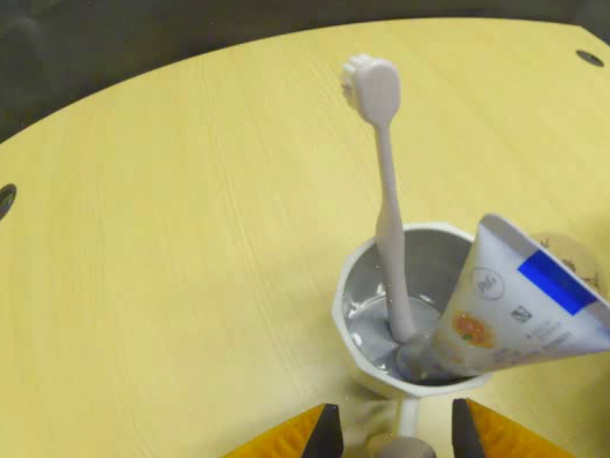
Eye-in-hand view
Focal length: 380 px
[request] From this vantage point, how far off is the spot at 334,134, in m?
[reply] Approx. 0.348 meters
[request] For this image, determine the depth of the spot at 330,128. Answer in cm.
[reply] Approx. 35.3 centimeters
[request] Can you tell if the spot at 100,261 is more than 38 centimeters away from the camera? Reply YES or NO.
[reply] NO
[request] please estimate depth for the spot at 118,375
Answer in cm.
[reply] Approx. 23.6 centimeters
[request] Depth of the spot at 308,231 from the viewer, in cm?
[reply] Approx. 29.0 centimeters
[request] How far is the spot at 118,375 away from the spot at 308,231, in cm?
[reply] Approx. 19.9 centimeters
